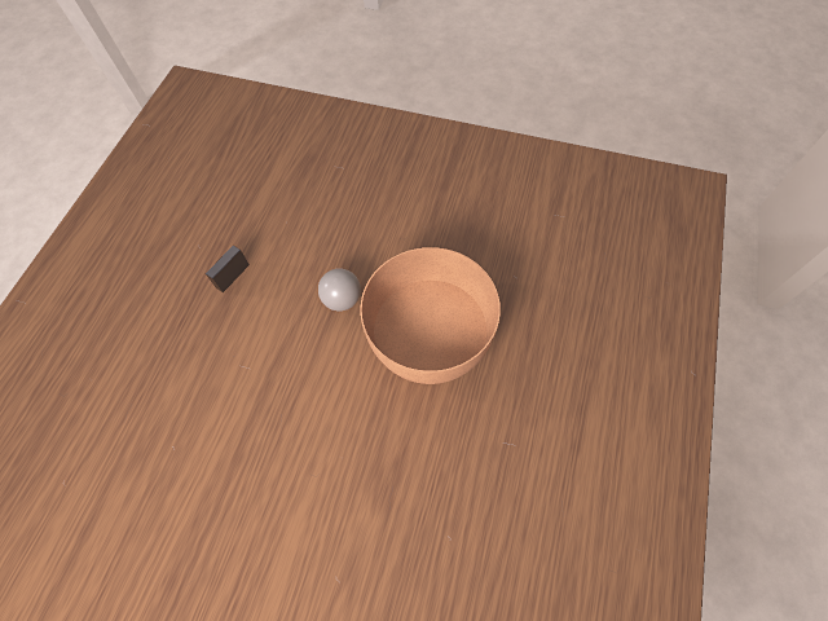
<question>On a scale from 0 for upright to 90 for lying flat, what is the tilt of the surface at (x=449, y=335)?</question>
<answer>90 degrees</answer>
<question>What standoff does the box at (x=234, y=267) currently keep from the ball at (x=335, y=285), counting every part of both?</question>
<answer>130 mm</answer>
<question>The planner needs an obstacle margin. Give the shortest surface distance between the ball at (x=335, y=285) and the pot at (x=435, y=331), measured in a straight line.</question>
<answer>21 mm</answer>
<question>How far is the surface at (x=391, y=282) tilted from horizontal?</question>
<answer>79 degrees</answer>
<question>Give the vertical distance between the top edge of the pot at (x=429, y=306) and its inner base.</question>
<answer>71 mm</answer>
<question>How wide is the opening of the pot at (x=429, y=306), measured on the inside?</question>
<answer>176 mm</answer>
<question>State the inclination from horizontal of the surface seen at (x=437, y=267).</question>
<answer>82 degrees</answer>
